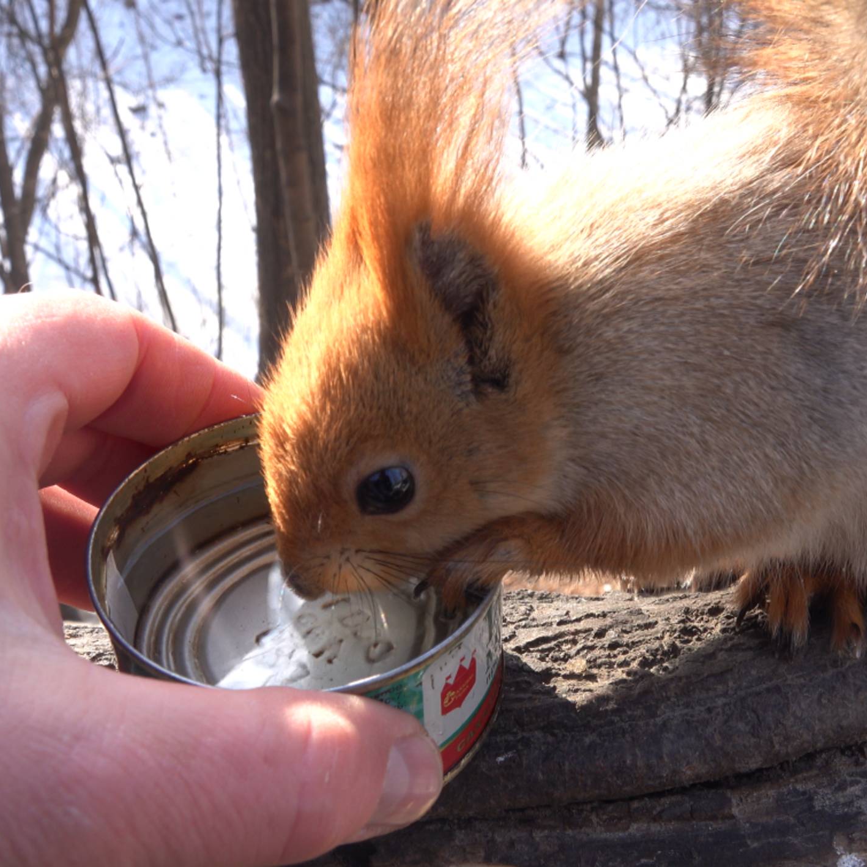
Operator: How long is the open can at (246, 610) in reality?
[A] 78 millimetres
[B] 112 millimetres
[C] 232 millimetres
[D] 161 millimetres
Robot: [A] 78 millimetres
